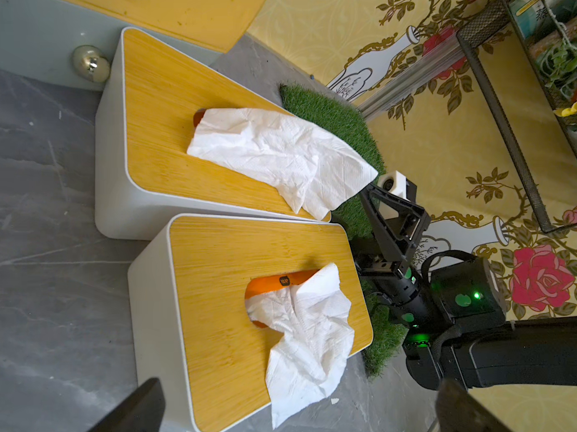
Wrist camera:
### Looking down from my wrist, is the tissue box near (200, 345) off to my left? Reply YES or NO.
YES

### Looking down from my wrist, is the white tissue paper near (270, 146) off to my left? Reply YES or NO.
YES

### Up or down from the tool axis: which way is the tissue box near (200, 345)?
It's down.

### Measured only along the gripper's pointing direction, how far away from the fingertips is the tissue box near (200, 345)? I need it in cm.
About 6.0 cm.

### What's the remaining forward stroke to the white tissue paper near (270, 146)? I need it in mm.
I'd say 160 mm.

